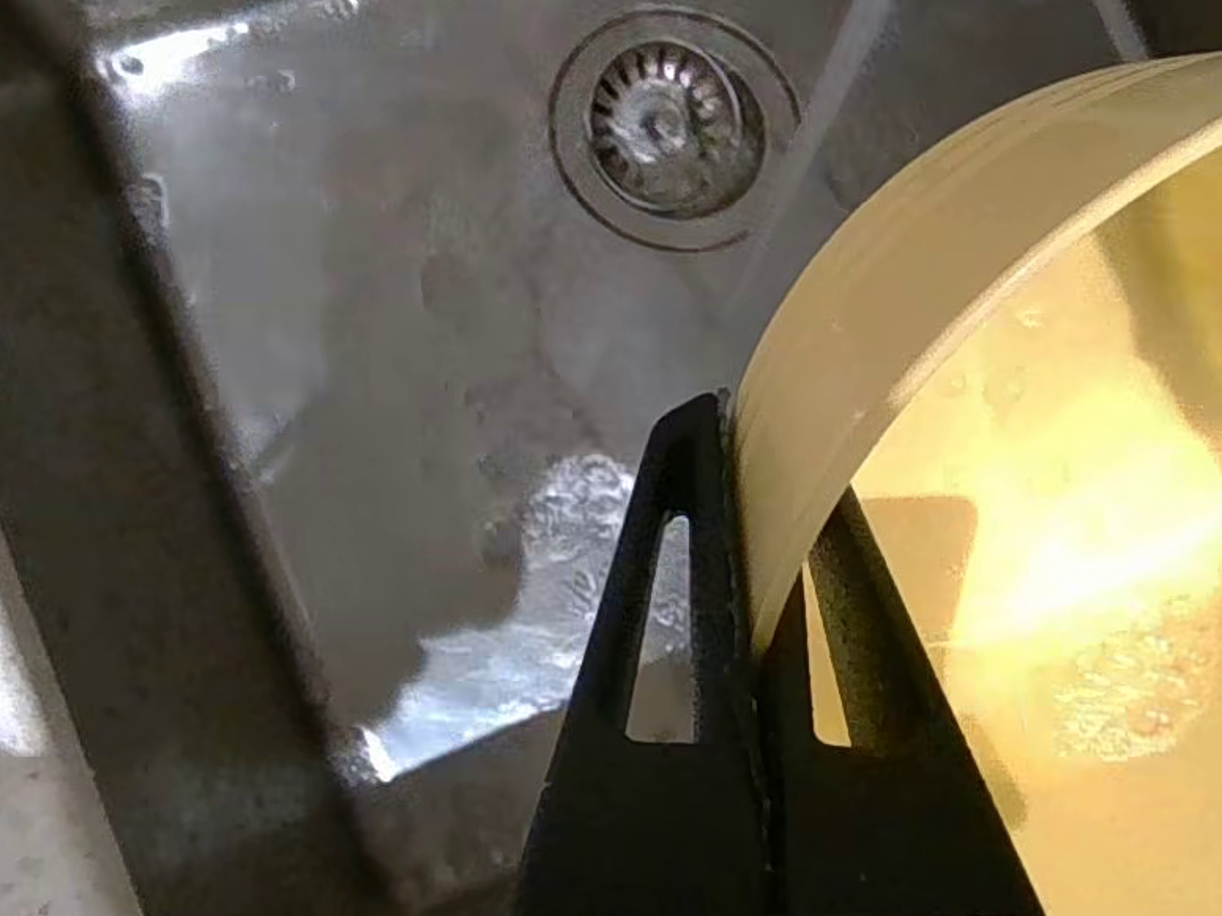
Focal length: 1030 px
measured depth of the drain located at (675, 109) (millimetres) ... 473
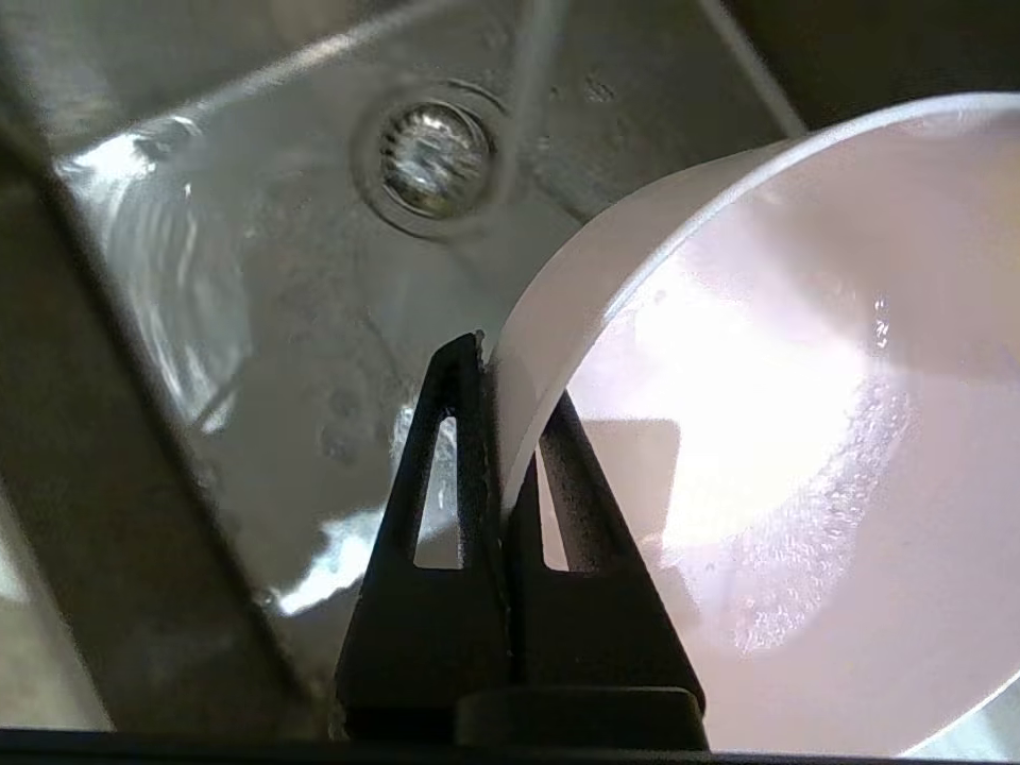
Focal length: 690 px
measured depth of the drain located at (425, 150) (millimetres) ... 472
